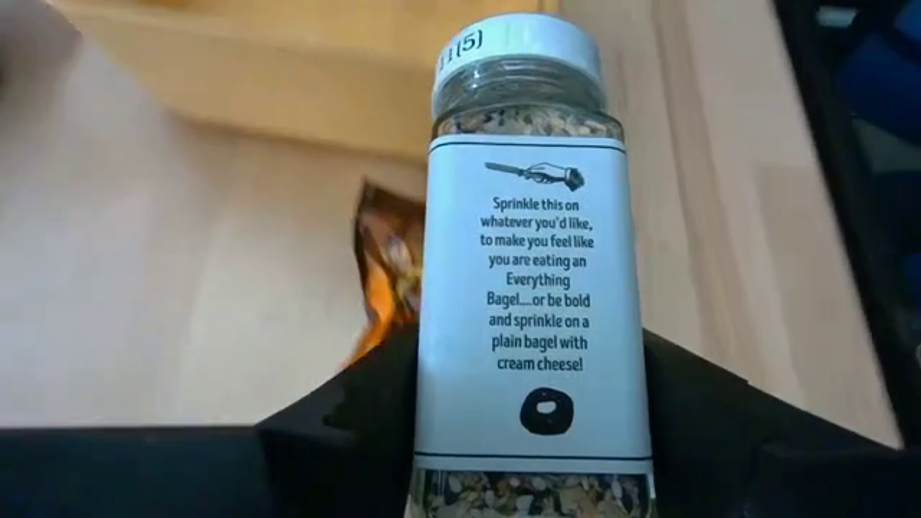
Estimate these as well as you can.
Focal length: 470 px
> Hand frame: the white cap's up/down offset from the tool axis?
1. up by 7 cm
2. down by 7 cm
1
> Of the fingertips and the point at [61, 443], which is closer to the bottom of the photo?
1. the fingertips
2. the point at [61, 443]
2
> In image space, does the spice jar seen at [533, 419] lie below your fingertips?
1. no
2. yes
2
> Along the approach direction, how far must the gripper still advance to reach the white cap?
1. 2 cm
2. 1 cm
1
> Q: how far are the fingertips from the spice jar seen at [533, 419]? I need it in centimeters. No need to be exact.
3 cm
